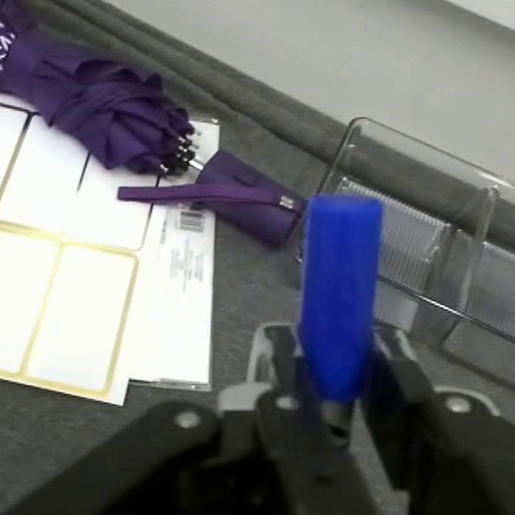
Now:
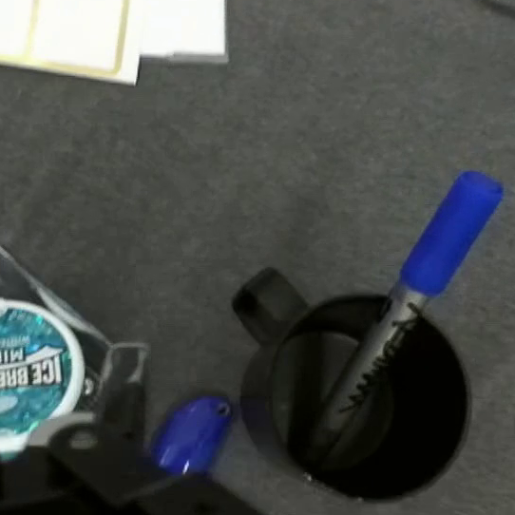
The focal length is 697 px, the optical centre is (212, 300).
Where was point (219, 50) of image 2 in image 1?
[204, 380]
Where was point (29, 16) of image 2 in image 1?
[28, 341]
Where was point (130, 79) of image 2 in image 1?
[118, 400]
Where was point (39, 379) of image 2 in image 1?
out of view
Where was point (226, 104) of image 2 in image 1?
hidden
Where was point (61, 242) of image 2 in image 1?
out of view
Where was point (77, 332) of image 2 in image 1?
out of view
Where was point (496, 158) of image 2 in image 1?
hidden
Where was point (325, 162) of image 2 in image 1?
hidden
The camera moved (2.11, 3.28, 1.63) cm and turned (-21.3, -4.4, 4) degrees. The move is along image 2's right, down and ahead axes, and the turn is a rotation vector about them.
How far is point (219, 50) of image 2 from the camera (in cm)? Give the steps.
In image 1: (204, 380)
Lens distortion: small
Corrected for the turn = (204, 380) rotated by (21.3, 4.4, -4) degrees = (255, 115)
Parallax in y = 115 - 50 = 65 px
Pixels from centre = 115 - 300 = -185 px
Depth = (focal length × move down - pixels from centre × move ahead) / parallax = (697 × 3.28 - (-185) × 1.63) / 65 = (2286.16 - (-301.55)) / 65 = 2587.71 / 65 = 39.8 cm
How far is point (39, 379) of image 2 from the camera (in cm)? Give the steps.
In image 1: out of view, so can't triangulate
Estimated depth ≈ 31.7 cm
